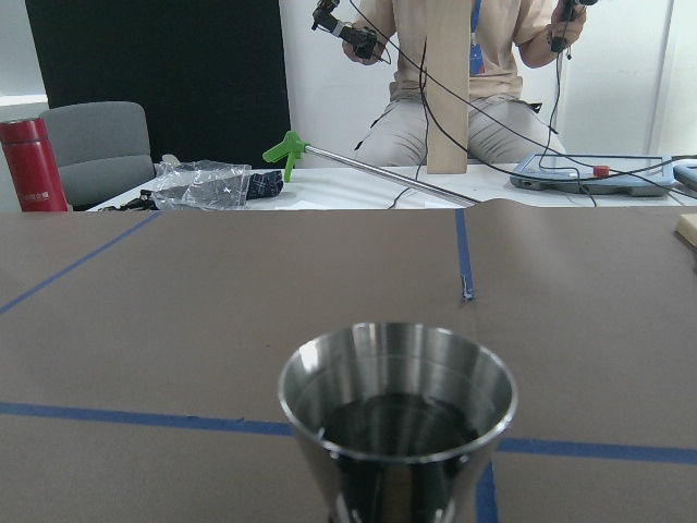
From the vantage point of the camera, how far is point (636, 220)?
54.9cm

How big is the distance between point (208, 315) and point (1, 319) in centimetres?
18.4

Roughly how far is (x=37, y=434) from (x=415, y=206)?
2.585ft

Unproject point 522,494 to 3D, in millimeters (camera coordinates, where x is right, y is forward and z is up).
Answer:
(80, 235, -107)

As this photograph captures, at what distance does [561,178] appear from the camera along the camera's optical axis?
998mm

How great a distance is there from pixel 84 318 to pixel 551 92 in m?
2.359

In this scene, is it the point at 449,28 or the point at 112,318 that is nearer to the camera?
the point at 112,318

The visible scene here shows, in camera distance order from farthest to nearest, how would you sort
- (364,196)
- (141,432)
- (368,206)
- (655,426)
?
(364,196) > (368,206) > (141,432) > (655,426)

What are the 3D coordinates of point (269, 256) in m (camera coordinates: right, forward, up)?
(-0.082, 0.524, 0.008)

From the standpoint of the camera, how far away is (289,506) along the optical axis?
237 mm

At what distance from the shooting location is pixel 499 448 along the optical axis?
0.858 ft

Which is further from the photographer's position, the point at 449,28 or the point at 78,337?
the point at 449,28

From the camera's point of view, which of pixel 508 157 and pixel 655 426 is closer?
pixel 655 426

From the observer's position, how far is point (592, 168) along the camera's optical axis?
1.033m

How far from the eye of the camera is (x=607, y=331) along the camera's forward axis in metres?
0.353

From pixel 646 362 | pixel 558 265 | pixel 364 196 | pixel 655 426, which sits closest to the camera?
pixel 655 426

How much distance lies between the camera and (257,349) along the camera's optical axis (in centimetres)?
36.4

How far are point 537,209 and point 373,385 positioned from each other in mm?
429

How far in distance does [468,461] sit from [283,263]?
35.0cm

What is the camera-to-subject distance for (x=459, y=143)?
1.108 meters

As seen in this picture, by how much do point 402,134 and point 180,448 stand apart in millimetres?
1251

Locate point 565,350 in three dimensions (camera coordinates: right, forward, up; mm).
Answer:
(144, 338, -57)

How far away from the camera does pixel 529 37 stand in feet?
4.944
